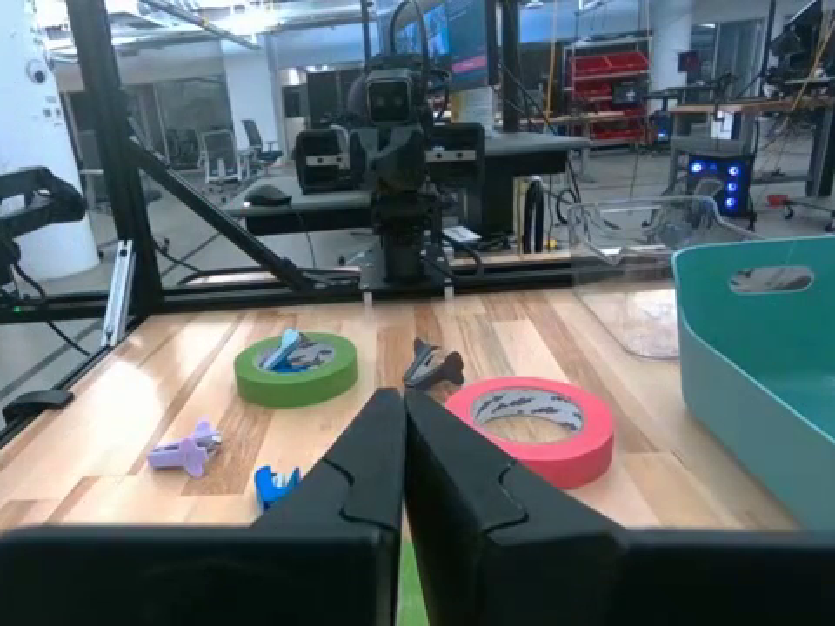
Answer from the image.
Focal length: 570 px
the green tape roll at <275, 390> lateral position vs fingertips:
left 8 centimeters
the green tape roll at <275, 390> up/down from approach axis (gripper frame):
down 19 centimeters
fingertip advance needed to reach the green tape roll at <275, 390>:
35 centimeters
